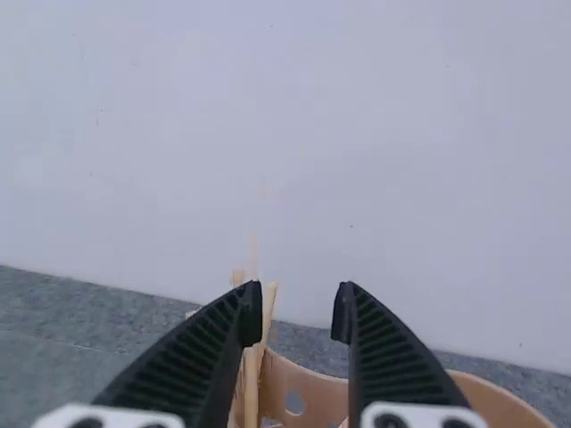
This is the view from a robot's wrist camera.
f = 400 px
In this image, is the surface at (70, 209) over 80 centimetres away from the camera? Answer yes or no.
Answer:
No.
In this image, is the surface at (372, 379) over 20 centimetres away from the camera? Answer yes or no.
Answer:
No.
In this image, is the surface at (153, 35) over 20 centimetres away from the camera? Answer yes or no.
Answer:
Yes.
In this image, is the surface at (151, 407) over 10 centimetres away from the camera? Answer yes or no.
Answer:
No.
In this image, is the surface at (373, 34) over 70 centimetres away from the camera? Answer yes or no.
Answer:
No.
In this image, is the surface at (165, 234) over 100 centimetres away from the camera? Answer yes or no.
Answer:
No.
